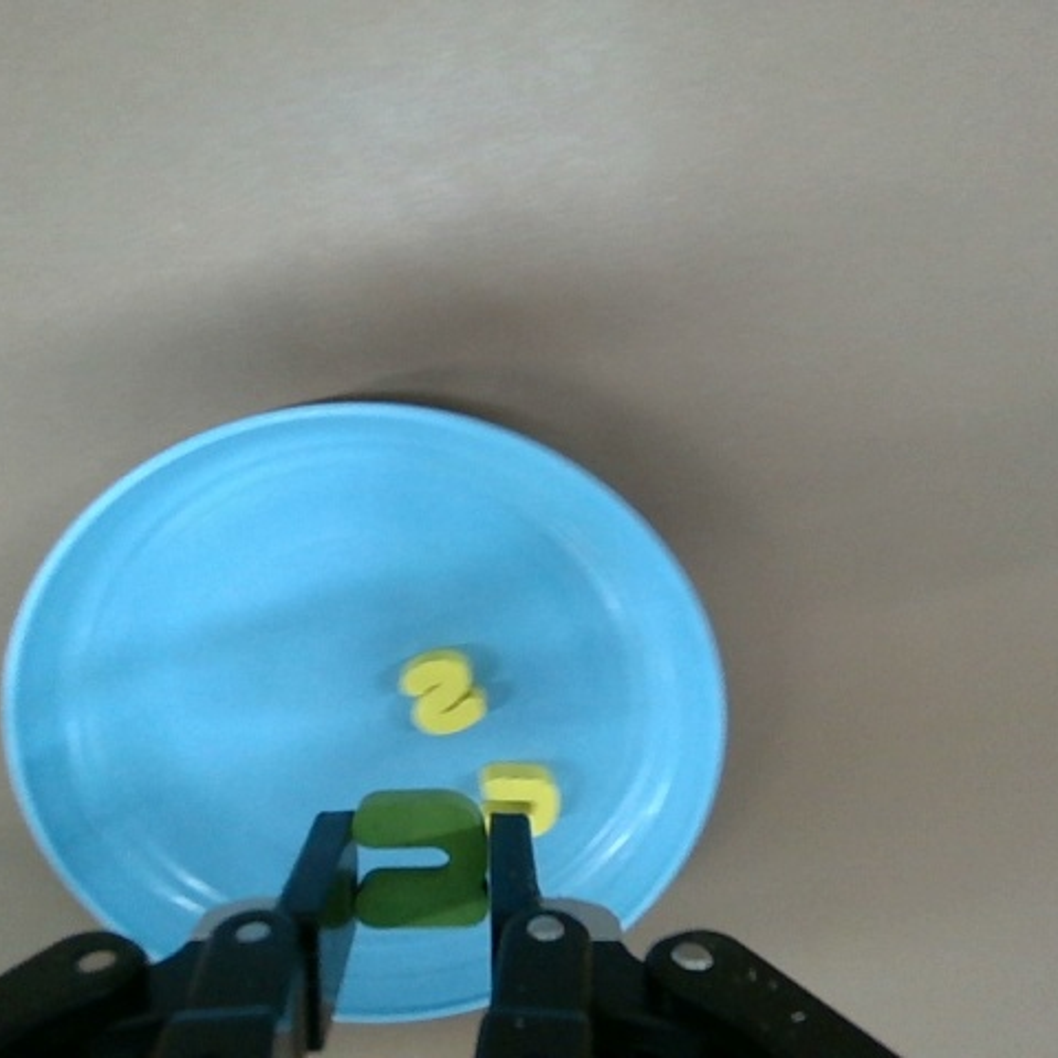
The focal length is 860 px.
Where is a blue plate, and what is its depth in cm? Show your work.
Pixel: (214, 638)
Edge pixels: (4, 696), (714, 648)
Apparent size = √((714 - 4)² + (696 - 648)²) = 712 px
Physical size ≈ 18.8 cm
Depth = focal length × physical size / apparent size = 860 × 18.8 / 712 = 22.7 cm
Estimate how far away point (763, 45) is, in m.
0.202
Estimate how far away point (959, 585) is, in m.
0.252
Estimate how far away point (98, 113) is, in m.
0.201
